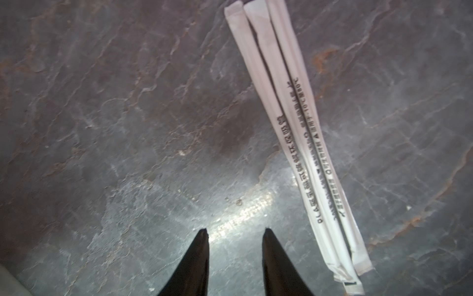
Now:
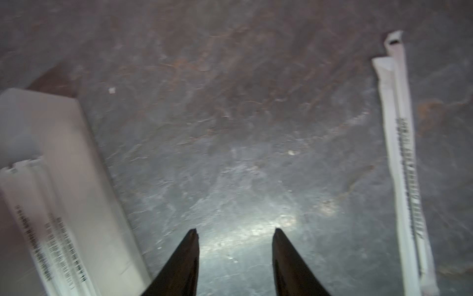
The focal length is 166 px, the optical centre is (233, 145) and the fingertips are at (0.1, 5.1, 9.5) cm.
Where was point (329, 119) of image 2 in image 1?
[215, 100]
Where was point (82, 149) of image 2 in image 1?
out of view
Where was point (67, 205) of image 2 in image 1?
out of view
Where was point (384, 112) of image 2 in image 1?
[274, 76]
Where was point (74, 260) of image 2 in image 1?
out of view
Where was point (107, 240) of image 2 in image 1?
out of view
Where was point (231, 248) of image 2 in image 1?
[149, 279]
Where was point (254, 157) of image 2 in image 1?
[141, 169]
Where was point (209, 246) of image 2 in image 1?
[124, 283]
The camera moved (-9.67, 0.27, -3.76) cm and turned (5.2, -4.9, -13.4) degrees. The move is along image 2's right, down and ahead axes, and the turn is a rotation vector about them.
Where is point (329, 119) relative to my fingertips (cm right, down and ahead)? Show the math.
Match in image 1: (215, 100)
Lens distortion: small
With the camera's turn undone = (215, 100) rotated by (-5.2, 4.9, 13.4) degrees = (238, 115)
Shift in x = 238 − 329 = -91 px
Pixels from centre = 238 − 233 = 5 px
Depth = (focal length × move right − pixels from centre × move ahead) ÷ shift = (166 × (-9.67) − 5 × (-3.76)) ÷ (-91) = (-1605.22 − (-18.8)) ÷ (-91) = -1586.42 ÷ (-91) = 17.4 cm
Right of the camera ≈ 10.1 cm
Down from the camera ≈ -2.5 cm
Offset = (right, down, depth) − fingertips = (10.1, -2.5, 17.4) − (0.1, 5.1, 9.5) = (10.0, -7.6, 7.9) cm
Between the fingers? no
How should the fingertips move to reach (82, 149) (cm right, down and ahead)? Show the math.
Match in image 1: out of view, so can't triangulate
Depth by eye ≈ 21.0 cm
Right of the camera = (x − centre x) × depth ÷ focal length = (82 − 233) × 21.0 ÷ 166 = -19.1 cm
Down from the camera = (y − centre y) × depth ÷ focal length = (149 − 145) × 21.0 ÷ 166 = 0.5 cm
Offset = (right, down, depth) − fingertips = (-19.1, 0.5, 21.0) − (0.1, 5.1, 9.5) = (-19.2, -4.6, 11.5) cm
Between the fingers? no
